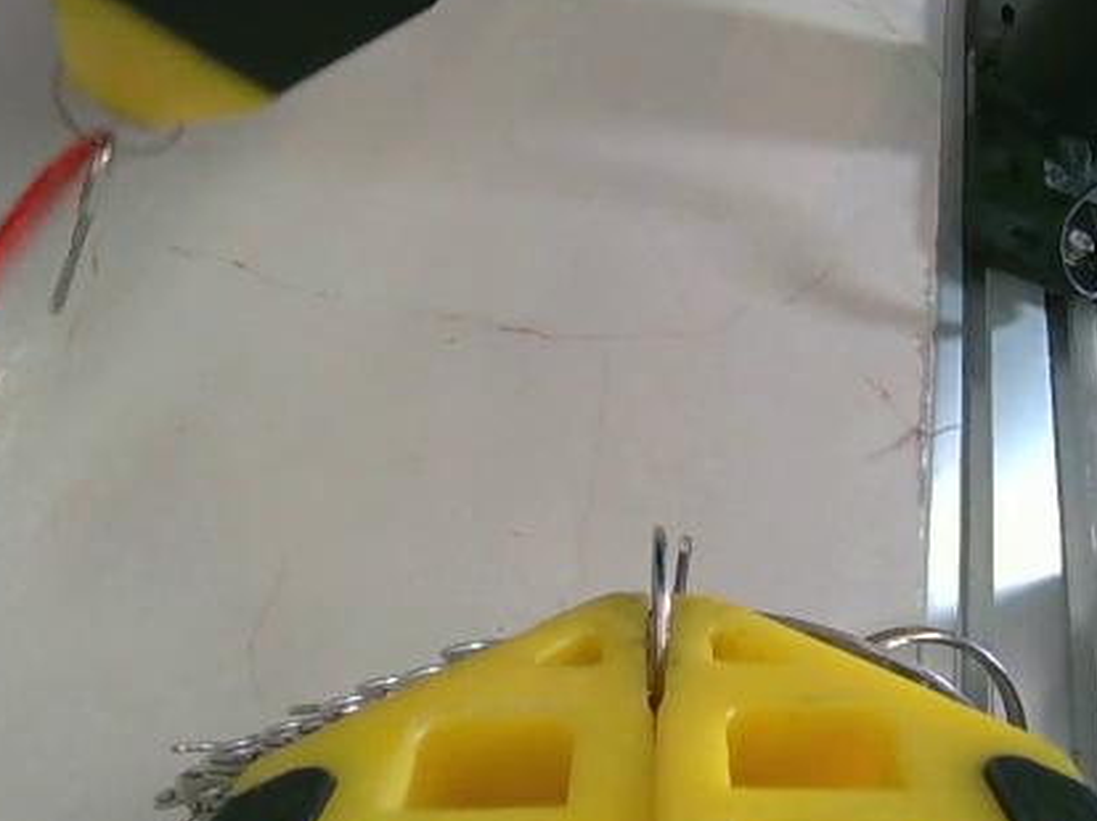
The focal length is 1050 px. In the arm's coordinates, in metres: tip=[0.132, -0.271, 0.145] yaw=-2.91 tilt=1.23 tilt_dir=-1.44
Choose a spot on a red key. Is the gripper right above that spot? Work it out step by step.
Red key: pixel (9, 237)
Going straight down, the gripper lands: below the picture
Gap right in the picture ≈ -0.135 m
Gap up in the picture ≈ 0.147 m
Picture right, in the arm's axes = (cos(yaw), sin(yaw)) = (cos(-2.91), sin(-2.91)) = (-0.973, -0.230)
Picture up, in the arm's axes = (-sin(yaw), cos(yaw)) = (0.230, -0.973)
Move = gap right × picture right + gap up × picture up = -0.135 × (-0.973, -0.230) + 0.147 × (0.230, -0.973) = (0.165, -0.112) m
New position = tip + move = (0.132, -0.271) + (0.165, -0.112) = (0.297, -0.383) m
Distance to move = √(0.165² + (-0.112)²) = 0.199 m
Lined up (within 0.02 m)? 0.199 ≥ 0.02, so no
